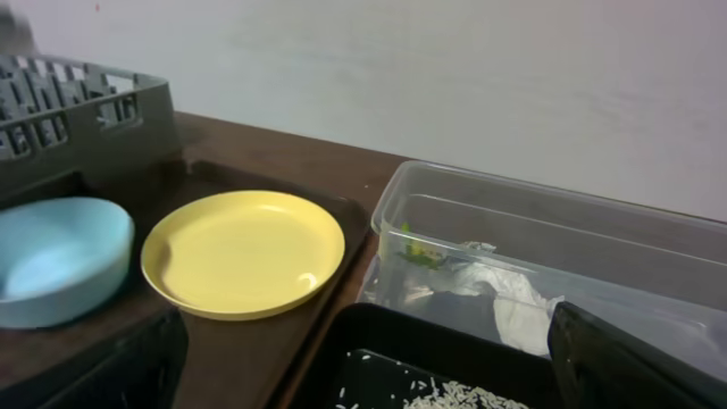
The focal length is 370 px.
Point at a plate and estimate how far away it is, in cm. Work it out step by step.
Location: (243, 251)
Endpoints: (141, 255), (342, 255)
Apparent span = 342 - 141 = 201 px
True span ≈ 18.3 cm
Depth = focal length * true span / apparent span = 370 * 18.3 / 201 = 33.7 cm
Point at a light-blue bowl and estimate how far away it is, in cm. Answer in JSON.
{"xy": [66, 236], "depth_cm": 36.6}
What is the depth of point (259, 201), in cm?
42.6
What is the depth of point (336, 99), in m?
0.61
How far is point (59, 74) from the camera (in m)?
0.57
